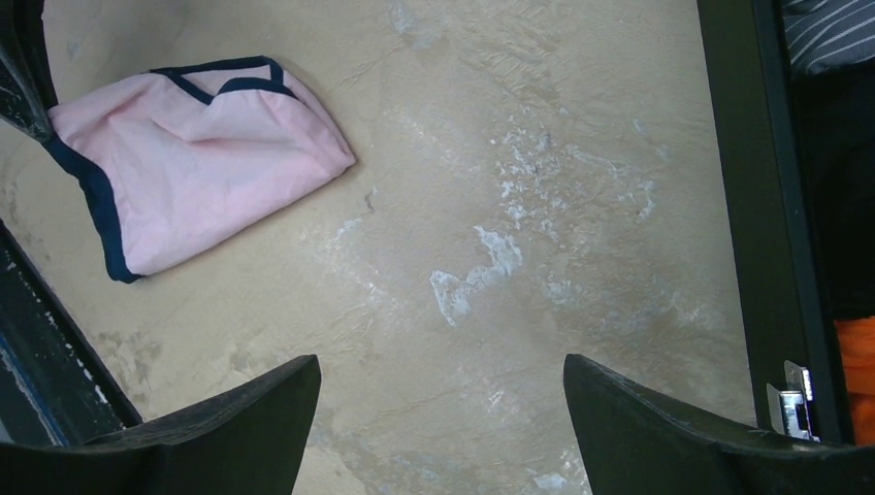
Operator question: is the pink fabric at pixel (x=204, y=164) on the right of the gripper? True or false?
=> false
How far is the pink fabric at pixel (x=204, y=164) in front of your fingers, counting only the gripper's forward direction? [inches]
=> 7.5 inches
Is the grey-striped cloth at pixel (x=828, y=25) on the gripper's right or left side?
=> right
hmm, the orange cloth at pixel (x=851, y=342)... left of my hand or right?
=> right
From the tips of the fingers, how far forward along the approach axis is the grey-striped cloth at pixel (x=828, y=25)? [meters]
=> 0.083 meters
